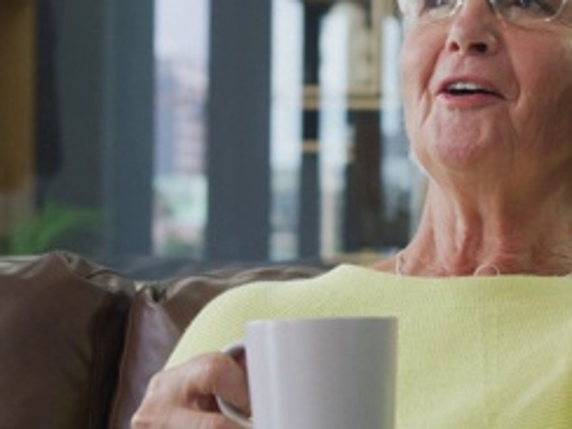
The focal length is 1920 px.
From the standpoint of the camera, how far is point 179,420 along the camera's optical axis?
123 centimetres

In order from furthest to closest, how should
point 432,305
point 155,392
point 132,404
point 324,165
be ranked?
point 324,165 → point 132,404 → point 432,305 → point 155,392

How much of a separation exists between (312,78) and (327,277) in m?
3.19

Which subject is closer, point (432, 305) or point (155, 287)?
point (432, 305)

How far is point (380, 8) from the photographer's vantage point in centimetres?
487

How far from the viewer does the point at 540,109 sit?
1.68 metres

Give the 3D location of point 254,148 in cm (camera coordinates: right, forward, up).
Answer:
(-8, 483, 16)

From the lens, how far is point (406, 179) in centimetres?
480

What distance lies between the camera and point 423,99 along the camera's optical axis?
171cm

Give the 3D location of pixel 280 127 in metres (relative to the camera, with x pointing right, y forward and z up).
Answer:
(-0.01, 4.82, 0.22)

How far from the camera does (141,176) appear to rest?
484 cm

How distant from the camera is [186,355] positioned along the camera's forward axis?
161 cm

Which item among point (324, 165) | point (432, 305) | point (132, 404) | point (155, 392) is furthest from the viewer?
point (324, 165)

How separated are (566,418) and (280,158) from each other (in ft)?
11.1

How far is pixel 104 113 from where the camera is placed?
4.88 metres

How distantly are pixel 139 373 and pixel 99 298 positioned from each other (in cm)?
10

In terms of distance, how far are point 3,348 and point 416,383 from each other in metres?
0.55

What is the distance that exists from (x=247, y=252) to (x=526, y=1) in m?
3.10

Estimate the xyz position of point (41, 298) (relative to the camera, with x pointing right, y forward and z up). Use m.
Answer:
(-0.24, 1.94, -0.08)

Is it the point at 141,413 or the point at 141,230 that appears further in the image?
the point at 141,230

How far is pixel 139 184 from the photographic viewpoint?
4836mm

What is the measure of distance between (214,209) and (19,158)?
57 centimetres
